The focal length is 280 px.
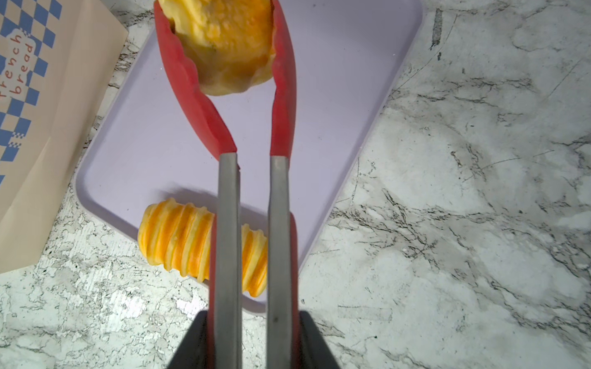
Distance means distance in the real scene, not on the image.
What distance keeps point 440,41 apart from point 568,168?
18.8 centimetres

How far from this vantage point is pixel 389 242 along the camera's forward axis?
32.9 cm

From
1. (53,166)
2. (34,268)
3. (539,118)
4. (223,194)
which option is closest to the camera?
(223,194)

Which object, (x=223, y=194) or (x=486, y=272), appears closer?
(x=223, y=194)

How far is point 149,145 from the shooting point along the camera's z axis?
29.9 cm

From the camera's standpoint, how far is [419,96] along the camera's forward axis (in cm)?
33.6

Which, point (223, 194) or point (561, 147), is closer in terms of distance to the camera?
point (223, 194)

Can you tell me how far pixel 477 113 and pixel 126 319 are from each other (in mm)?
452

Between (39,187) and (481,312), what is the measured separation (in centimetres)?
47.6

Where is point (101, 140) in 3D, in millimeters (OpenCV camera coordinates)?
(-226, -48, 291)

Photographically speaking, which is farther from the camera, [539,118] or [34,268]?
[539,118]

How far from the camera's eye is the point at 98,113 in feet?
0.97

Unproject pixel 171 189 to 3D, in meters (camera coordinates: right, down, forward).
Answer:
(-0.143, 0.005, 0.301)

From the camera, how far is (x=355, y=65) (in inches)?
12.82

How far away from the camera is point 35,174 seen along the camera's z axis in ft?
0.75

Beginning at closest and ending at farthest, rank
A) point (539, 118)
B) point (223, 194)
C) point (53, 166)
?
point (223, 194), point (53, 166), point (539, 118)

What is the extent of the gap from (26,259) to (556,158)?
0.59 m

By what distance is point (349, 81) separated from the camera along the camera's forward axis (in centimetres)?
32.5

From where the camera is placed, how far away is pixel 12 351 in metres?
0.28

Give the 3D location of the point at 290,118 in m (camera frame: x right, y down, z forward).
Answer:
(-0.003, -0.025, 0.111)

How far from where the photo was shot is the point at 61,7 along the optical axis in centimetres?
20.0

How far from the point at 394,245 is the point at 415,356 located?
11.1 centimetres

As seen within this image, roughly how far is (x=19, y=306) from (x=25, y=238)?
0.09 m
